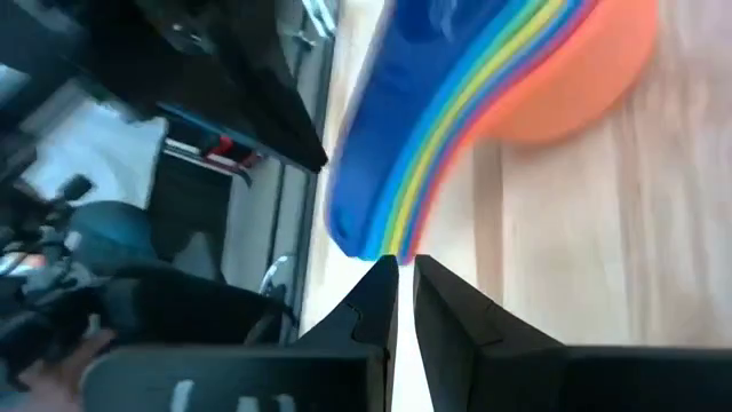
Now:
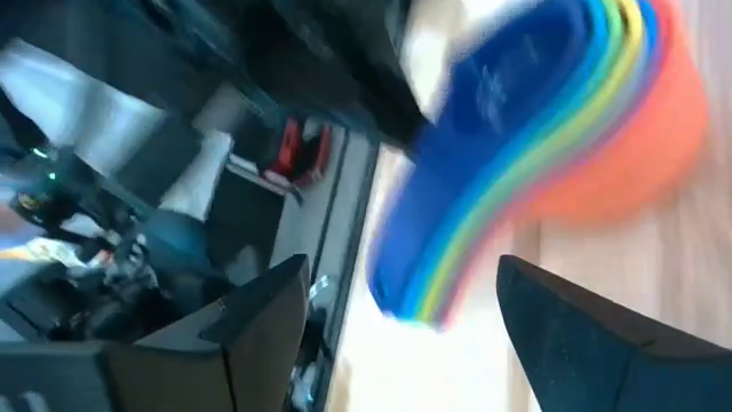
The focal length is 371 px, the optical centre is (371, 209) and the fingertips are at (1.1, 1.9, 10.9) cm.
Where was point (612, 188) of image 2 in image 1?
[569, 101]
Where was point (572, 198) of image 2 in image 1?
[533, 115]
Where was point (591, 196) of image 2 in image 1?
[550, 112]
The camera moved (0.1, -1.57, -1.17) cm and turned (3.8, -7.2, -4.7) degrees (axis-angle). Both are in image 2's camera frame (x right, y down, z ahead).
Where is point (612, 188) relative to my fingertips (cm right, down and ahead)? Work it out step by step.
Match in image 1: (569, 101)
Lens distortion: small
Corrected for the turn = (569, 101) rotated by (-3.8, 7.2, 4.7) degrees = (638, 139)
Parallax in y = 139 - 188 = -49 px
Pixels from centre = 139 - 209 = -70 px
Depth = (focal length * move down - pixels from centre * move ahead) / parallax = (371 * (-1.57) - (-70) * (-1.17)) / (-49) = (-582.47 - 81.9) / (-49) = -664.37 / (-49) = 13.6 cm
Right of the camera ~ 9.0 cm
Down from the camera ~ -0.8 cm
Offset = (right, down, depth) - fingertips = (9.0, -0.8, 13.6) - (1.1, 1.9, 10.9) = (7.9, -2.7, 2.7) cm
Between the fingers? no
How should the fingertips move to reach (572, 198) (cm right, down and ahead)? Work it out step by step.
Match in image 1: (533, 115)
Lens distortion: small
Corrected for the turn = (533, 115) rotated by (-3.8, 7.2, 4.7) degrees = (596, 152)
Parallax in y = 152 - 198 = -46 px
Pixels from centre = 152 - 209 = -57 px
Depth = (focal length * move down - pixels from centre * move ahead) / parallax = (371 * (-1.57) - (-57) * (-1.17)) / (-46) = (-582.47 - 66.69) / (-46) = -649.16 / (-46) = 14.1 cm
Right of the camera = (x - centre x) * depth / focal length = (572 - 371) * 14.1 / 371 = 7.6 cm
Down from the camera = (y - centre y) * depth / focal length = (198 - 209) * 14.1 / 371 = -0.4 cm
Offset = (right, down, depth) - fingertips = (7.6, -0.4, 14.1) - (1.1, 1.9, 10.9) = (6.5, -2.3, 3.2) cm
Between the fingers? no
